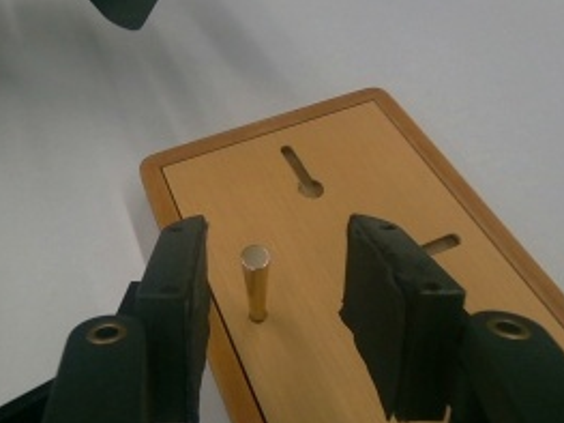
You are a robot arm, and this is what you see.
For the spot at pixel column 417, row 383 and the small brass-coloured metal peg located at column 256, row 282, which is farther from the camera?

small brass-coloured metal peg located at column 256, row 282

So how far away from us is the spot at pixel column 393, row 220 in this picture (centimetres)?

18.6

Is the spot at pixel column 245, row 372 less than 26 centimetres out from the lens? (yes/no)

yes

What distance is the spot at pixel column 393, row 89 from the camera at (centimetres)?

26.0

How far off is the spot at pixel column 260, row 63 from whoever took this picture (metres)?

0.268

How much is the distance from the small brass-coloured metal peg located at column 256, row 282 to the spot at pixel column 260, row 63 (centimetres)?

16.7

